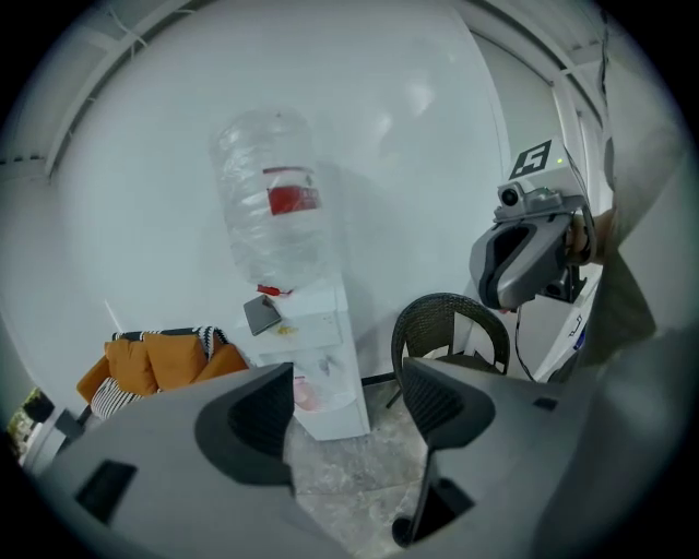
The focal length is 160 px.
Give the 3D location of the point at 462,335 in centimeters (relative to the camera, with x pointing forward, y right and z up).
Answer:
(92.5, 73.8, -36.7)

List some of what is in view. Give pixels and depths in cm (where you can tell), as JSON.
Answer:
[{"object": "cup", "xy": [304, 392], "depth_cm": 50.7}, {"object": "big clear bottle", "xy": [273, 207]}]

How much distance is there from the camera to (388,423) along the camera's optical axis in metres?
0.76

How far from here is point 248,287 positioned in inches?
26.75

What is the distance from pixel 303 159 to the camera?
1.125 ft

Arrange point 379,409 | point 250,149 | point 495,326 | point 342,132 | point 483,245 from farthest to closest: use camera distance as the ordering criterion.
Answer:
point 379,409 → point 495,326 → point 342,132 → point 250,149 → point 483,245

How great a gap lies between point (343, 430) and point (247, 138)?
1.15 m

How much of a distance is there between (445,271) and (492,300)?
0.76 metres

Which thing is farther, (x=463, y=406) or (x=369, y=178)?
(x=369, y=178)

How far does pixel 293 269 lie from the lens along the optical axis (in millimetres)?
404

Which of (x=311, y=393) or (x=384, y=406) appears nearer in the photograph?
(x=311, y=393)

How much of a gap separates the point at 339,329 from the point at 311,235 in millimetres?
245

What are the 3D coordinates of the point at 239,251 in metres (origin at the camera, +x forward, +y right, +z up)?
(0.358, -0.267, 0.068)

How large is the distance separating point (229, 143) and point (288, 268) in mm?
318

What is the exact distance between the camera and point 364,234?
2.133 feet

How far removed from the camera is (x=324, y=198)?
586mm

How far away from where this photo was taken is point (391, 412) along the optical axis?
81.5cm

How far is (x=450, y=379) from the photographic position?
57 mm
